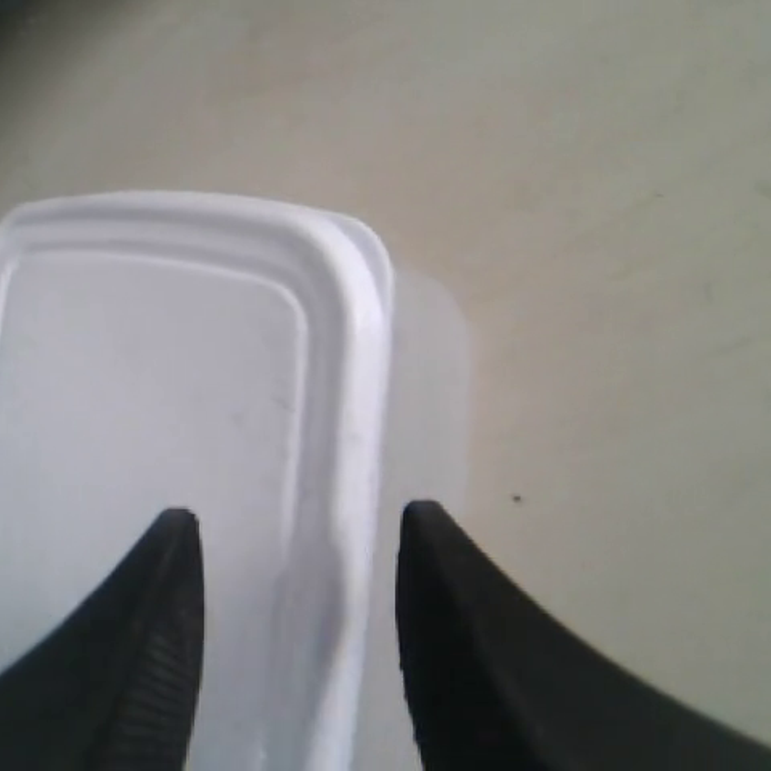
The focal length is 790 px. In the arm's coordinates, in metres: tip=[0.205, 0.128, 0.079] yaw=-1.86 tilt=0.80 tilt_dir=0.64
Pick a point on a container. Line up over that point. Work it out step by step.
Container: at (135, 436)
Where the gripper would land: (524, 524)
Gap right in the picture ≈ -0.066 m
Gap up in the picture ≈ 0.019 m
Picture right, in the arm's axes = (cos(yaw), sin(yaw)) = (cos(-1.86), sin(-1.86)) = (-0.285, -0.958)
Picture up, in the arm's axes = (-sin(yaw), cos(yaw)) = (0.958, -0.285)
Move = gap right × picture right + gap up × picture up = -0.066 × (-0.285, -0.958) + 0.019 × (0.958, -0.285) = (0.037, 0.058) m
Target = tip + move = (0.205, 0.128) + (0.037, 0.058) = (0.242, 0.186) m
Distance to move = √(0.037² + 0.058²) = 0.069 m
Lined up to begin with (within 0.02 m)? 0.069 ≥ 0.02, so no
